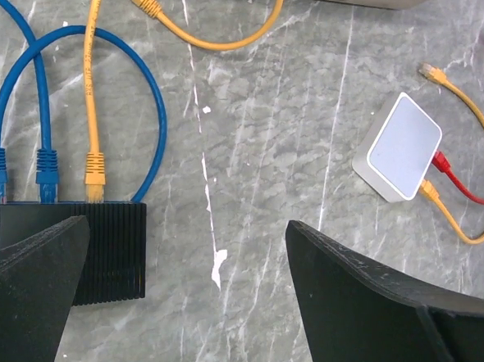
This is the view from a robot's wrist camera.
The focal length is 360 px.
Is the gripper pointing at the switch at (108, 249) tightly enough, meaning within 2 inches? No
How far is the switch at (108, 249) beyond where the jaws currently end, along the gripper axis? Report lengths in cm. 3.2
